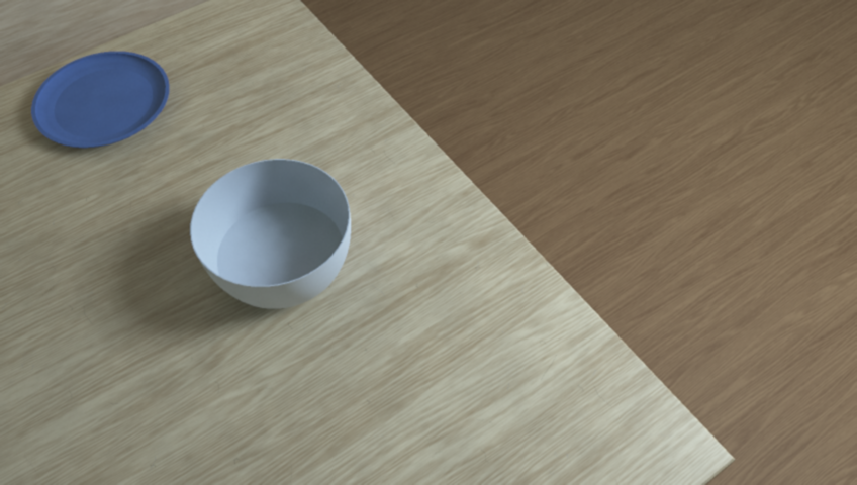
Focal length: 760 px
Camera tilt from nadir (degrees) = 35°
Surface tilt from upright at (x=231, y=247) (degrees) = 90°
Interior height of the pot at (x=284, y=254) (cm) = 6.5 cm
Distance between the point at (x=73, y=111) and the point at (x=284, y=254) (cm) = 37.8 cm
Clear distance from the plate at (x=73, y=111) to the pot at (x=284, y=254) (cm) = 18.7 cm
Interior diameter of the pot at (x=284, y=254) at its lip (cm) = 16.8 cm
